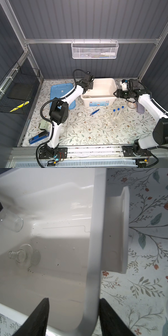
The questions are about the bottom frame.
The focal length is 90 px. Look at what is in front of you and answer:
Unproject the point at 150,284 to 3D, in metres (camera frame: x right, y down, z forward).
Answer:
(0.141, 0.066, 0.223)

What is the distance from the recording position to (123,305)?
23.2 cm

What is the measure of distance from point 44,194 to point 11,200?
0.363 feet

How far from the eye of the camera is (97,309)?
8.9 centimetres

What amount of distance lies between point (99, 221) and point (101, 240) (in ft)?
0.066

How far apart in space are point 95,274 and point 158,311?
20.6 centimetres

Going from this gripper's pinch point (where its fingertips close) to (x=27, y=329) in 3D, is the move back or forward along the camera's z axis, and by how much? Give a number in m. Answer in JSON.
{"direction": "back", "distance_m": 0.040}

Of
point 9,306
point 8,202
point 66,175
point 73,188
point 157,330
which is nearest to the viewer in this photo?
point 9,306

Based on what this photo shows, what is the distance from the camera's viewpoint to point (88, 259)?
3.83 inches

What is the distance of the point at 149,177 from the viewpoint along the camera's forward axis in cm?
25.2

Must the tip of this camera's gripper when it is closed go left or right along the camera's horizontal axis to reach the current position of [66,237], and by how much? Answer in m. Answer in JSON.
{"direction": "left", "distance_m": 0.047}

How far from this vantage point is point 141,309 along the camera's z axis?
22.1 cm

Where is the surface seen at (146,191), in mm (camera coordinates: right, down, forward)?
(154, -141, 249)

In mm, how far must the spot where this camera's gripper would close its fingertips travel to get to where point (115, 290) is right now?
175

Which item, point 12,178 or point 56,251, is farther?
point 56,251

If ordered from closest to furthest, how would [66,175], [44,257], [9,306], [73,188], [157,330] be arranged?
[9,306]
[66,175]
[73,188]
[157,330]
[44,257]

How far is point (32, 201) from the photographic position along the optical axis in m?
0.237

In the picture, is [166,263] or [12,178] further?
[166,263]

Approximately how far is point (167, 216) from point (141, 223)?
0.050 metres

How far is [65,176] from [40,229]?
0.231 m

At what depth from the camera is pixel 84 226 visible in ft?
0.940

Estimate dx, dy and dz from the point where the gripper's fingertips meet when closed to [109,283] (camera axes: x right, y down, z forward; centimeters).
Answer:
(7.3, 2.5, 15.3)

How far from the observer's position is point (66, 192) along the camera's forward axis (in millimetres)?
199

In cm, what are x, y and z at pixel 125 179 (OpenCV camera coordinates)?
(11.2, -18.7, 26.8)

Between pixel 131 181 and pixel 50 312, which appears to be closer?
pixel 50 312

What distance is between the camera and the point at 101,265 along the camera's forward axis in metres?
0.096

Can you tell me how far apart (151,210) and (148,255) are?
0.332ft
